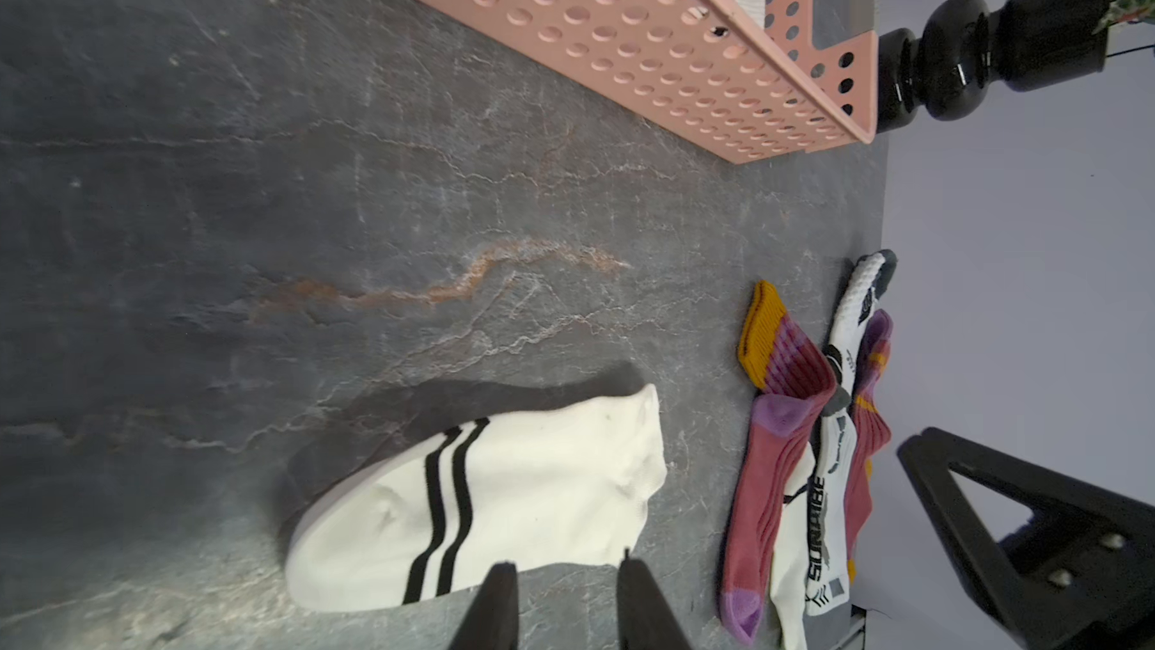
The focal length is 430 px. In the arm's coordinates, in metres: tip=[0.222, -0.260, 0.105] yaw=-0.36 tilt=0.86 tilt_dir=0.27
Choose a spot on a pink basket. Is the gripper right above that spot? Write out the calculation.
Pink basket: at (624, 29)
Going straight down, the gripper lands at: (410, 495)
Error right in the image ≈ 0.069 m
Error up in the image ≈ 0.163 m
Image right, in the arm's axes = (cos(yaw), sin(yaw)) = (cos(-0.36), sin(-0.36)) = (0.936, -0.352)
Image up, in the arm's axes = (-sin(yaw), cos(yaw)) = (0.352, 0.936)
Move = error right × image right + error up × image up = 0.069 × (0.936, -0.352) + 0.163 × (0.352, 0.936) = (0.122, 0.128) m
Target = tip + move = (0.222, -0.260) + (0.122, 0.128) = (0.344, -0.132) m
Distance to move = √(0.122² + 0.128²) = 0.177 m
Lined up (within 0.02 m)? 0.177 ≥ 0.02, so no
